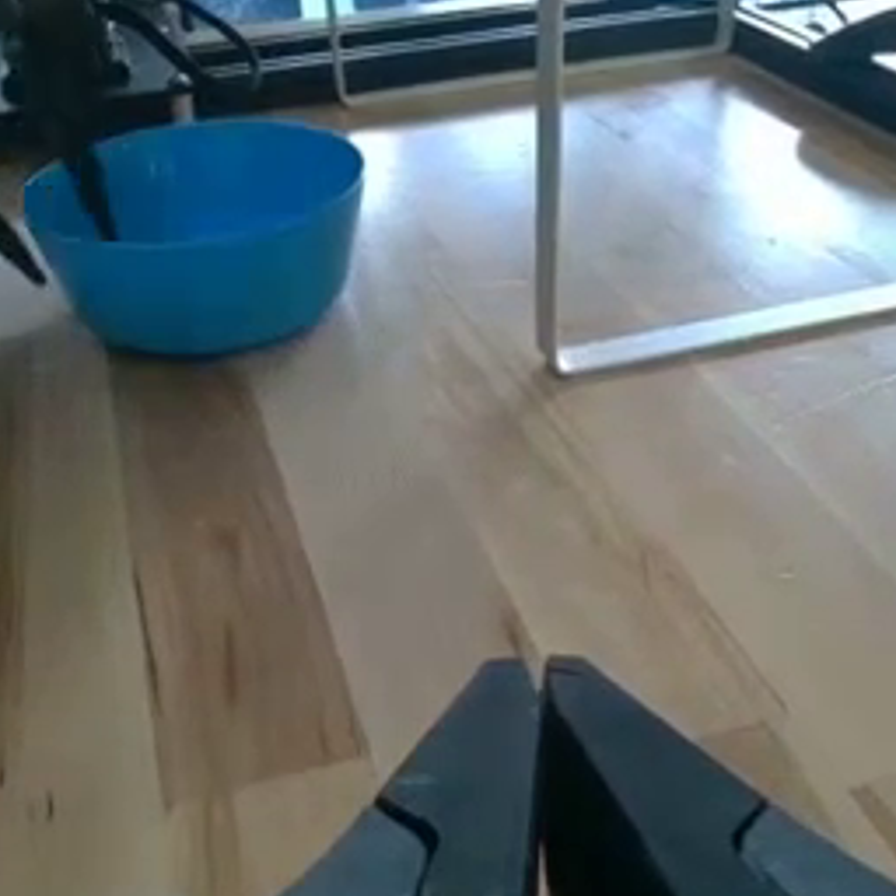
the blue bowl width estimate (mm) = 100
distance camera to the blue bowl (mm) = 365
